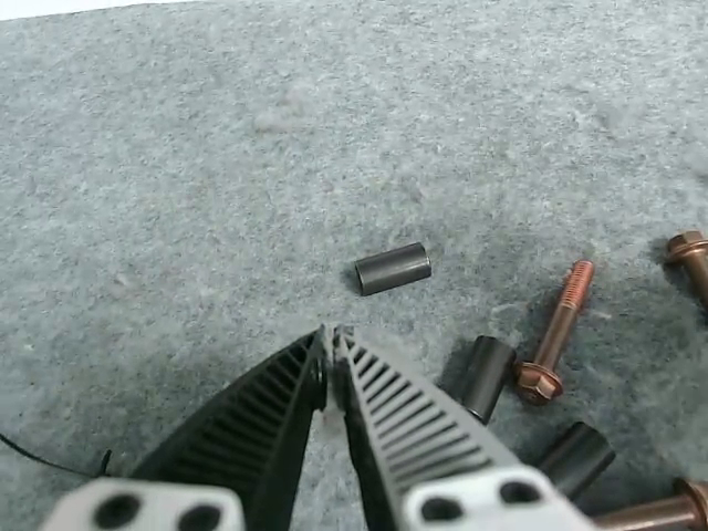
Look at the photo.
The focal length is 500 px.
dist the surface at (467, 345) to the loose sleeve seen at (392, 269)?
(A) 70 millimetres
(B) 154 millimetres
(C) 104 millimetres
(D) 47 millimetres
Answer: (D) 47 millimetres
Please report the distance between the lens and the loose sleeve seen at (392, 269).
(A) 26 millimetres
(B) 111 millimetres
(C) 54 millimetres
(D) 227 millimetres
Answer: (D) 227 millimetres
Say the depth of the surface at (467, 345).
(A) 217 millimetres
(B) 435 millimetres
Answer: (A) 217 millimetres
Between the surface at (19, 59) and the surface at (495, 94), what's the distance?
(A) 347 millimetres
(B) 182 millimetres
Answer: (A) 347 millimetres
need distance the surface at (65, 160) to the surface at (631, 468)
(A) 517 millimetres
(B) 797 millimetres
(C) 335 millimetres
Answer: (C) 335 millimetres
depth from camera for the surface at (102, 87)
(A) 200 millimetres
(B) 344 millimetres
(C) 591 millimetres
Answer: (B) 344 millimetres
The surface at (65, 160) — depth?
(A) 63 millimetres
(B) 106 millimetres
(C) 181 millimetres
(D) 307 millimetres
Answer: (D) 307 millimetres
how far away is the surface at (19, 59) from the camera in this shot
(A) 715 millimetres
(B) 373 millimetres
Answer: (B) 373 millimetres
